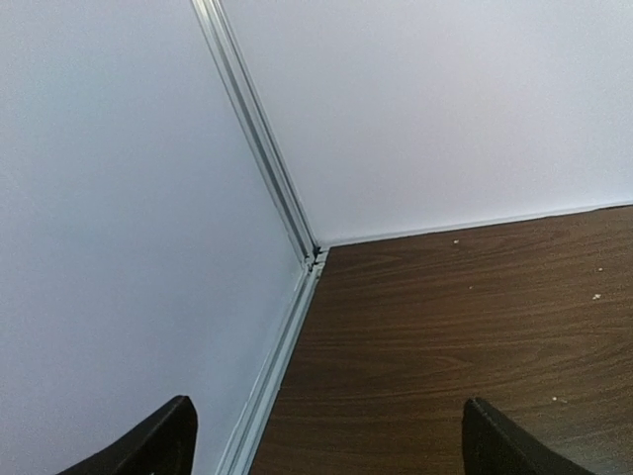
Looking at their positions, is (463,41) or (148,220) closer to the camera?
(148,220)

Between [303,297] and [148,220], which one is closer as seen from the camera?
[148,220]

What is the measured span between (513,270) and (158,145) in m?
0.430

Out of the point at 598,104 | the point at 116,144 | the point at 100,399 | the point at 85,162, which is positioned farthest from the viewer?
the point at 598,104

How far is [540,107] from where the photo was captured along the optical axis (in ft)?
1.204

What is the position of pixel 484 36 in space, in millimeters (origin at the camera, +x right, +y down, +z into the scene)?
(206, -273, 339)

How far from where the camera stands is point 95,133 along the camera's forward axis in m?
0.229

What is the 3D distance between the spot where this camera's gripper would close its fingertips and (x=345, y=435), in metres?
0.213

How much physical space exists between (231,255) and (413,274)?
234 mm

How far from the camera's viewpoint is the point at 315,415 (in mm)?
298

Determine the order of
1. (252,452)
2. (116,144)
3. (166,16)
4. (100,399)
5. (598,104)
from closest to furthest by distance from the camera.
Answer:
(100,399) → (116,144) → (252,452) → (166,16) → (598,104)

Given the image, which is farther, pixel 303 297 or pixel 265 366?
pixel 303 297

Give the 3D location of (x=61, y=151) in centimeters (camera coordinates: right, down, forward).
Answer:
(-20.6, -7.4, 19.7)

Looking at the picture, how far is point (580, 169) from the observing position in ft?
1.286

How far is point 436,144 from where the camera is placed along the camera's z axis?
442 millimetres

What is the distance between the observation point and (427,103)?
41.2 centimetres

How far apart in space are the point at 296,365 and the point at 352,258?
19.6 centimetres

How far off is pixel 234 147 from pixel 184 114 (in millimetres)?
102

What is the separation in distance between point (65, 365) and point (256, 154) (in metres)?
0.392

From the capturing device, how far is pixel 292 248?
560 millimetres

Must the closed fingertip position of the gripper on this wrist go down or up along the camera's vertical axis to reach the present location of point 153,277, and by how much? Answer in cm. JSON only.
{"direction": "up", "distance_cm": 2.5}

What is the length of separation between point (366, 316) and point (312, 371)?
0.311 ft

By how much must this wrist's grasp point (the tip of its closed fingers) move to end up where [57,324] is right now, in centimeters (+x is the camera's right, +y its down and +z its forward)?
(-19.1, 0.2, 8.7)

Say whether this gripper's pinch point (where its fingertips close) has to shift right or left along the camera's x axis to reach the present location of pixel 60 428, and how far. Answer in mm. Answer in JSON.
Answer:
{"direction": "left", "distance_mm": 187}

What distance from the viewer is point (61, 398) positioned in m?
0.168

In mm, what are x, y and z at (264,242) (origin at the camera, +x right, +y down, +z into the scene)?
(-88, -6, 480)

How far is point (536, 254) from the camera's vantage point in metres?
0.371
